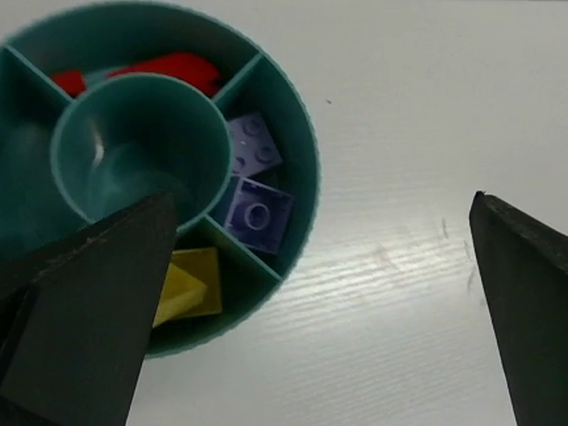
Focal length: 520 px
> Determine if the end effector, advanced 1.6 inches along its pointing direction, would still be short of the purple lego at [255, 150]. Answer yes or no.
yes
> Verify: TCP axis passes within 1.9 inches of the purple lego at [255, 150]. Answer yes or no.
no
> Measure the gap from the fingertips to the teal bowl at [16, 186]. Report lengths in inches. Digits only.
7.4
